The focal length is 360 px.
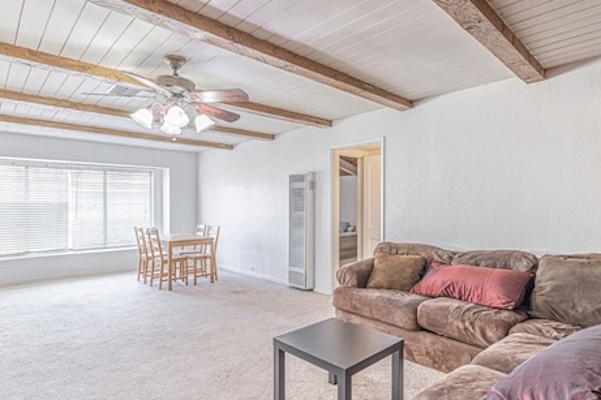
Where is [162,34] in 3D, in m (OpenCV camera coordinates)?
(-0.91, -1.09, 2.36)

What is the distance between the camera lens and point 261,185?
6.06 m

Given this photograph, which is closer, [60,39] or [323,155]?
[60,39]

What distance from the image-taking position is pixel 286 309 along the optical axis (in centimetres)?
420

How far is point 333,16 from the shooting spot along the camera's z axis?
2.14m

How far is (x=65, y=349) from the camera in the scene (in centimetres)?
301

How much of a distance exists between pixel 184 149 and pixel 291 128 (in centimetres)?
264

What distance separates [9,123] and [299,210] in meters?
3.97

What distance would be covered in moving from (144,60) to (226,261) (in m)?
4.62

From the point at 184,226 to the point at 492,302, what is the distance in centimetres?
600

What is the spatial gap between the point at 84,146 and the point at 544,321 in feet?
21.5

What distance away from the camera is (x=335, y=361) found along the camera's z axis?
1.85 metres

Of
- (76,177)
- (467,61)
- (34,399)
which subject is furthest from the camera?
(76,177)

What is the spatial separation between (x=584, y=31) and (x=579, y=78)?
0.62 metres

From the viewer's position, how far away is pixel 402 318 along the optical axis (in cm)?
285

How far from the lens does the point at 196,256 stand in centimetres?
564

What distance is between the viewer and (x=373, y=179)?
5.49 metres

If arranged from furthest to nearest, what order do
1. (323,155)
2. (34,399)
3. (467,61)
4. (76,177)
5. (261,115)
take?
(76,177)
(323,155)
(261,115)
(467,61)
(34,399)

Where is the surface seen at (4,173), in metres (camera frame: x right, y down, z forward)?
(-4.57, -0.40, 5.46)

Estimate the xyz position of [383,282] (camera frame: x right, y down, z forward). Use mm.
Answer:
(781, 774, 3369)

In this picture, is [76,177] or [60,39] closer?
[60,39]

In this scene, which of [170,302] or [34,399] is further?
[170,302]

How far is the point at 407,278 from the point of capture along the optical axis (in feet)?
10.9
